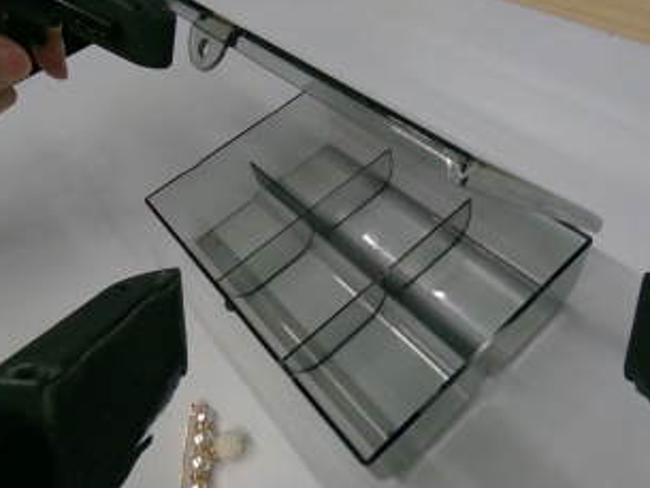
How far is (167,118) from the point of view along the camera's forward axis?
1.262 feet

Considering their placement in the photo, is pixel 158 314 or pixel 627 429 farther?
pixel 627 429

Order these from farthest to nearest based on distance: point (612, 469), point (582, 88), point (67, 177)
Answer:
point (67, 177) > point (582, 88) > point (612, 469)

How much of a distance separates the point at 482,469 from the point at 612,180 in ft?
0.55

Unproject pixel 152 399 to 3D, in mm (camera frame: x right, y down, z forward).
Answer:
(-28, 25, 77)

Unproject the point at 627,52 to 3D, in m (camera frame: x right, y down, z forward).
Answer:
(0.205, -0.130, 0.299)

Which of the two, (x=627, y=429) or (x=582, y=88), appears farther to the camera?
(x=582, y=88)

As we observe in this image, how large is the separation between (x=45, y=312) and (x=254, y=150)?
0.522 ft

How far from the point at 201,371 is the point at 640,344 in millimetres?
203

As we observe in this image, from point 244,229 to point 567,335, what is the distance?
0.19m

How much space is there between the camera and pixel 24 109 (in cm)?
45.5

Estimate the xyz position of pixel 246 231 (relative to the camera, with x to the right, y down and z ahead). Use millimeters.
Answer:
(-47, -8, 284)

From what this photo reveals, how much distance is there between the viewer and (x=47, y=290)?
300mm

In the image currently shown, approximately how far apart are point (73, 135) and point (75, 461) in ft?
1.33

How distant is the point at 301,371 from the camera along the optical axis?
0.719ft

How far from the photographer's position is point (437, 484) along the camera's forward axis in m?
0.18

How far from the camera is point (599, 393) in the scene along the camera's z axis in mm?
181

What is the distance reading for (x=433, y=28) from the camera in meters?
0.37

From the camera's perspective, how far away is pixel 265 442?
0.21 m

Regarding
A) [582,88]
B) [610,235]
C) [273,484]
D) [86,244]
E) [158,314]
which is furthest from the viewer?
[86,244]

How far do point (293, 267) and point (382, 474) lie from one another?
11.9 cm

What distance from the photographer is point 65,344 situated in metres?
0.06

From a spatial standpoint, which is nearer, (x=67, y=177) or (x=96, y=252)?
(x=96, y=252)
